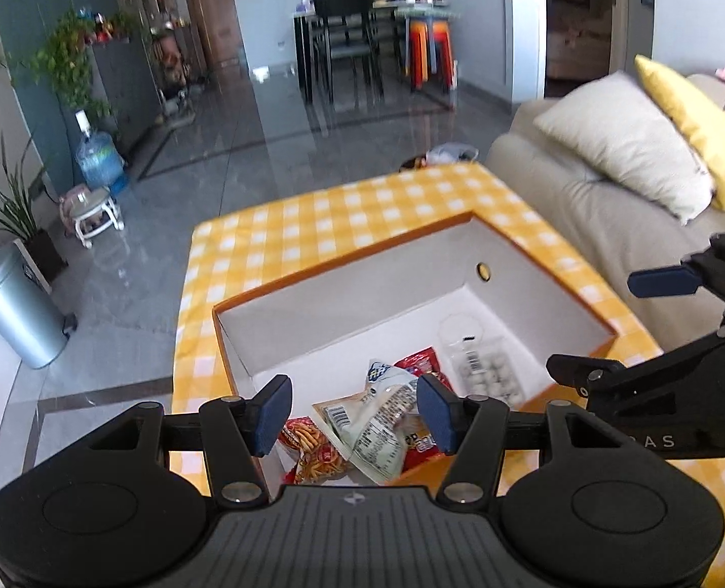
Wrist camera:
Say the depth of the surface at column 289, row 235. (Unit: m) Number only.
0.602
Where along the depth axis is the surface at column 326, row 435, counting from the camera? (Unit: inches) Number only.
11.6
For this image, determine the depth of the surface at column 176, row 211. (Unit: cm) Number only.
161.1
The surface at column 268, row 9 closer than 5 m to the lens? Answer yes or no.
yes
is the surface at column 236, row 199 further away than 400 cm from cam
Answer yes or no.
no
